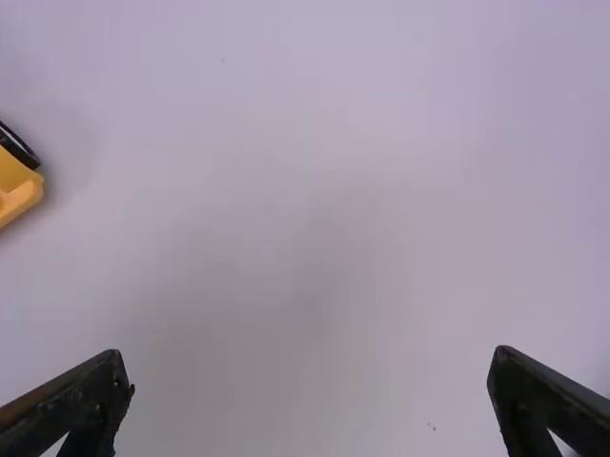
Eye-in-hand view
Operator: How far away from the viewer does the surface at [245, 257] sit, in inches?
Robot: 7.2 in
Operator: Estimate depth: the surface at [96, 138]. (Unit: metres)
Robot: 0.165 m
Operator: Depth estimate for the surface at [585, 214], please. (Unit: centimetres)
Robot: 25.1 cm
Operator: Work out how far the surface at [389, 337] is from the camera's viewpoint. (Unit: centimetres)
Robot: 20.5 cm
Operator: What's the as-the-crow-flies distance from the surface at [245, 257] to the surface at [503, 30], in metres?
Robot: 0.216 m
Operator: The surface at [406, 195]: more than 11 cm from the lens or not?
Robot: yes
